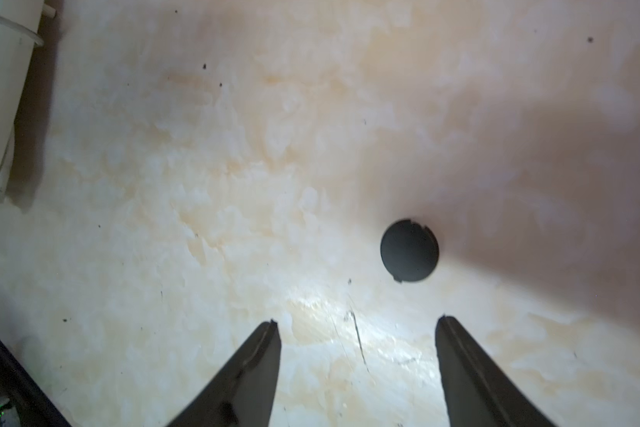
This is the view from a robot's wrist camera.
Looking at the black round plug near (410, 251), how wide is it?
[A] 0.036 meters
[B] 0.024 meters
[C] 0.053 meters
[A] 0.036 meters
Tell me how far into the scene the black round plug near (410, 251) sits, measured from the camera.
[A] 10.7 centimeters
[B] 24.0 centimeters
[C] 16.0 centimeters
[C] 16.0 centimeters
